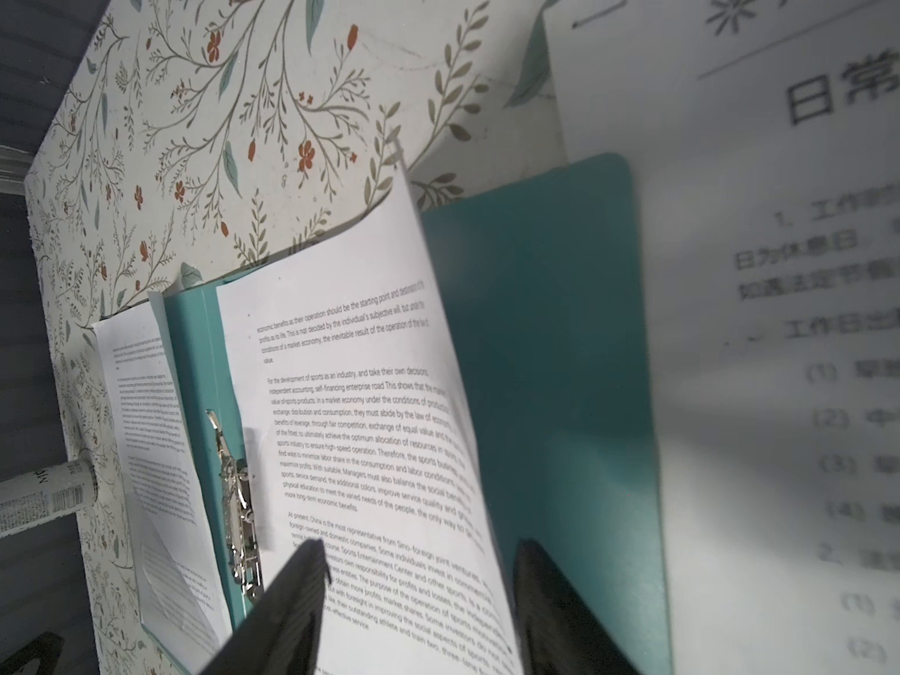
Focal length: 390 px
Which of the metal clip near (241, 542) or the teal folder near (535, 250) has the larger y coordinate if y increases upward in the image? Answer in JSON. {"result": "the teal folder"}
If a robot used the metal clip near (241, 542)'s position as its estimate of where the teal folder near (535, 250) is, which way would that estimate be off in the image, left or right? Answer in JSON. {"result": "left"}
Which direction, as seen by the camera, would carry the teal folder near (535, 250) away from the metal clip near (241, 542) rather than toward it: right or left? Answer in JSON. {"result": "right"}
